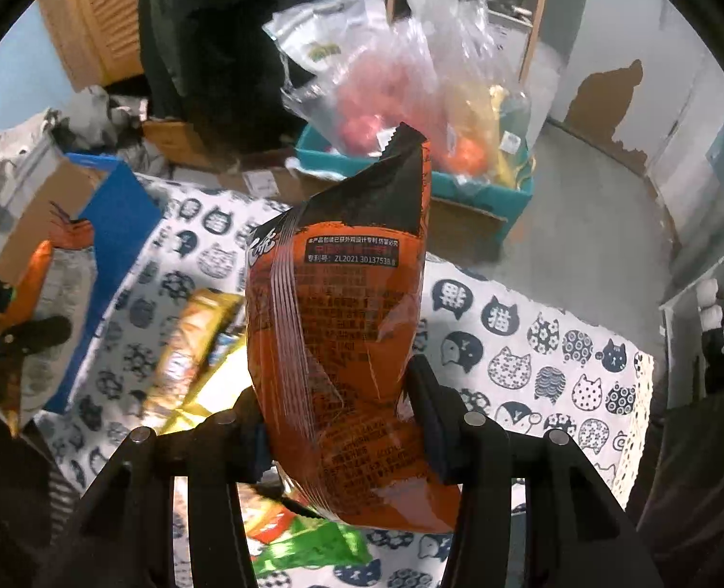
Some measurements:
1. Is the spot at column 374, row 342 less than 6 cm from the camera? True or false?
false
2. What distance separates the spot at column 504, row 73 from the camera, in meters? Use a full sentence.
The range from the camera to the spot at column 504, row 73 is 0.288 m.
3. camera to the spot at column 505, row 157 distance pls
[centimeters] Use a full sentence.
The depth of the spot at column 505, row 157 is 35.3 cm.
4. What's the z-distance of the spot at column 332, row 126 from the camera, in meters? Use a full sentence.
From where the picture was taken, the spot at column 332, row 126 is about 0.362 m away.
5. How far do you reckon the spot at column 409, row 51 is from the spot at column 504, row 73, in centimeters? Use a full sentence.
Taking depth into account, the spot at column 409, row 51 and the spot at column 504, row 73 are 14.4 cm apart.
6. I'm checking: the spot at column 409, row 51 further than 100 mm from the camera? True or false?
true
